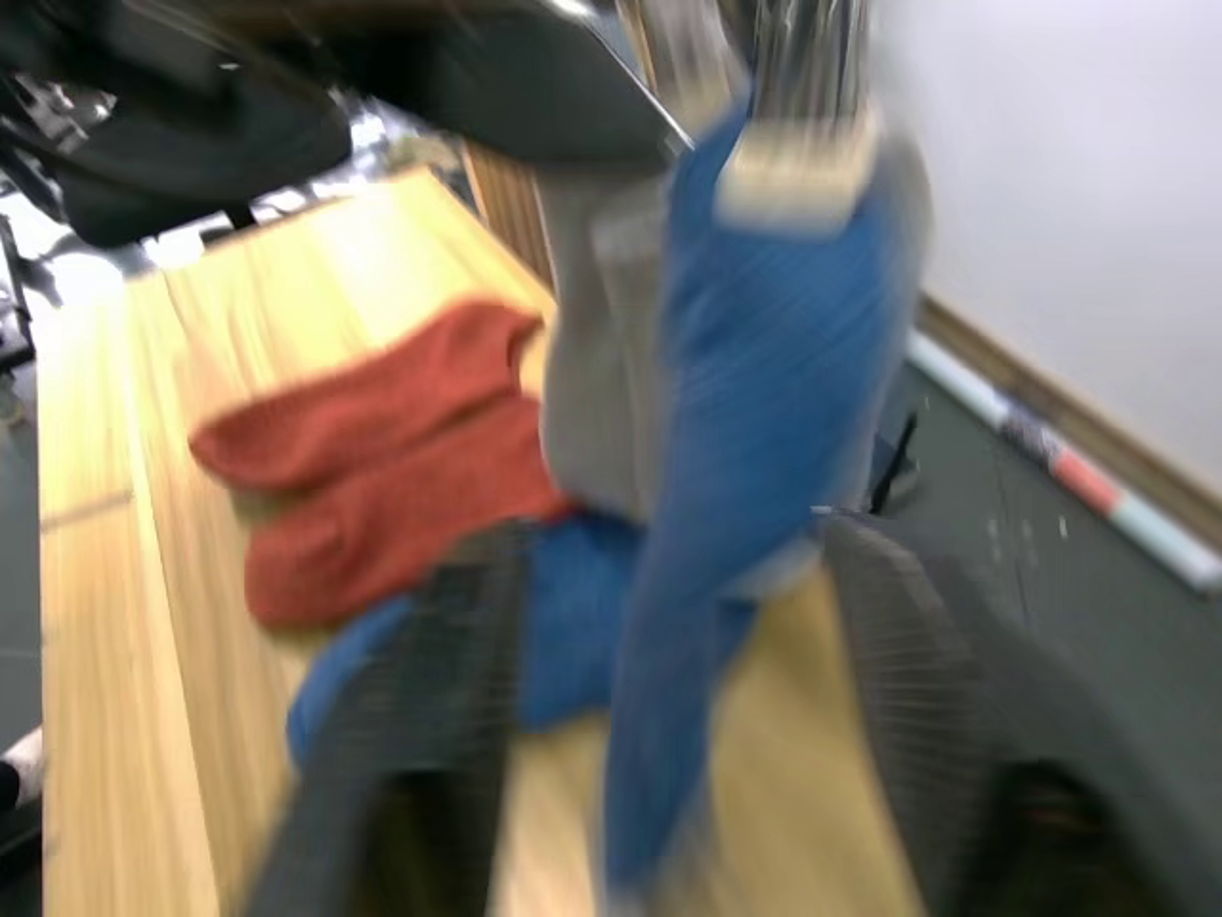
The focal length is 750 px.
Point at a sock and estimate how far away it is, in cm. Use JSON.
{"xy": [316, 430], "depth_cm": 38.2}
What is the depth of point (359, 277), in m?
0.482
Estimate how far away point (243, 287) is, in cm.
48.8
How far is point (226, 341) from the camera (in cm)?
44.5
